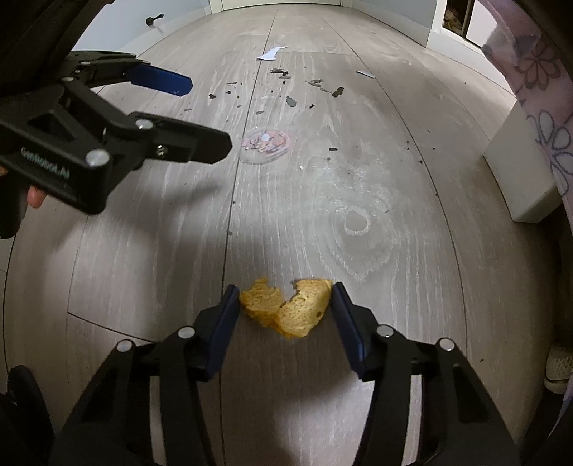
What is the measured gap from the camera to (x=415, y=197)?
148 mm

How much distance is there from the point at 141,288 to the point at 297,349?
0.114 meters

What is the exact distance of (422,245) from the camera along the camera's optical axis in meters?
0.132

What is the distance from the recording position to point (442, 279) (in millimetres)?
121

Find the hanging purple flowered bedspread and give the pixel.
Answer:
(544, 104)

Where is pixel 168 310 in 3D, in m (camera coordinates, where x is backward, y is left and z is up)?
(-0.123, 0.076, -0.048)

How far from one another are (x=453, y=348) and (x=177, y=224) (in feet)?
0.579

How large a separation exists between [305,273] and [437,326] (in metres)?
0.098

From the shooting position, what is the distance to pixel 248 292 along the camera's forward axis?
4.78 inches

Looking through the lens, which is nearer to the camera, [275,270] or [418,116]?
[275,270]

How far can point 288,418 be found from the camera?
0.094 metres

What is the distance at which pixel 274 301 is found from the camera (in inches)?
4.57

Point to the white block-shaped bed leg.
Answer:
(519, 179)

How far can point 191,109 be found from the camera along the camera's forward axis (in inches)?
8.25

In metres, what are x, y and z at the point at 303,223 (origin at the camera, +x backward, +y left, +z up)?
(-0.143, -0.012, 0.008)

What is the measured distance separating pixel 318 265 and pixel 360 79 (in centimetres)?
26.2

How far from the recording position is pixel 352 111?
0.631 ft

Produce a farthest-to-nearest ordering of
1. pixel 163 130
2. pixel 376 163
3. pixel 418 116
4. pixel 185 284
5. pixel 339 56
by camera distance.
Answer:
1. pixel 339 56
2. pixel 418 116
3. pixel 376 163
4. pixel 185 284
5. pixel 163 130

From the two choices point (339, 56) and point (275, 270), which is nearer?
point (275, 270)
